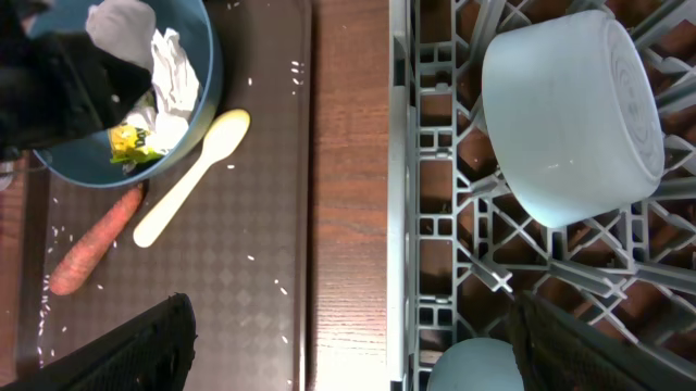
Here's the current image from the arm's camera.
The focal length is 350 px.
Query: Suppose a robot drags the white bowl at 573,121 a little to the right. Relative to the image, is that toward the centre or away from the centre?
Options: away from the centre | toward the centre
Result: away from the centre
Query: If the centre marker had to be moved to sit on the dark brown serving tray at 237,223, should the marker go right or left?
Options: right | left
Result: left
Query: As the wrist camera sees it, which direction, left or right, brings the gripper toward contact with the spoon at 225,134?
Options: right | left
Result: left
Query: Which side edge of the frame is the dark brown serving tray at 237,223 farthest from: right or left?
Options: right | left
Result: right
